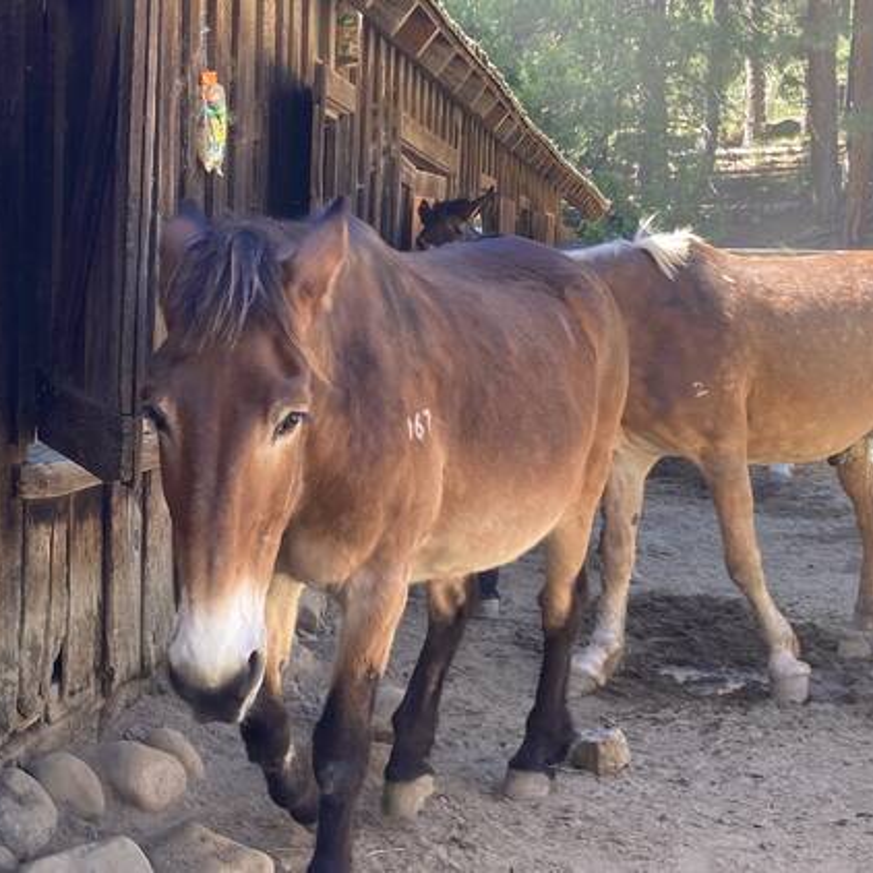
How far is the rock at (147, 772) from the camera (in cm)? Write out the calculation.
Endpoints: (95, 755), (187, 790)
Actual size ≈ 33.7 cm
Apparent size = sqrt((187 - 95)^2 + (790 - 755)^2) = 98 px
Focal length ≈ 1220 px
Depth = focal length * actual size / apparent size = 1220 * 33.7 / 98 = 419.5 cm
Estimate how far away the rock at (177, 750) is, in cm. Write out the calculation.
Endpoints: (147, 731), (204, 775)
Actual size ≈ 26.3 cm
Apparent size = sqrt((204 - 147)^2 + (775 - 731)^2) = 72 px
Depth = focal length * actual size / apparent size = 1220 * 26.3 / 72 = 445.6 cm
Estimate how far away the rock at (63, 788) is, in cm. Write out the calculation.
Endpoints: (46, 753), (99, 817)
Actual size ≈ 27.2 cm
Apparent size = sqrt((99 - 46)^2 + (817 - 753)^2) = 83 px
Depth = focal length * actual size / apparent size = 1220 * 27.2 / 83 = 399.8 cm
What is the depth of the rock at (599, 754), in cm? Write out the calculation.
Endpoints: (568, 755), (631, 755)
Actual size ≈ 25.7 cm
Apparent size = 631 - 568 = 63 px
Depth = focal length * actual size / apparent size = 1220 * 25.7 / 63 = 497.7 cm
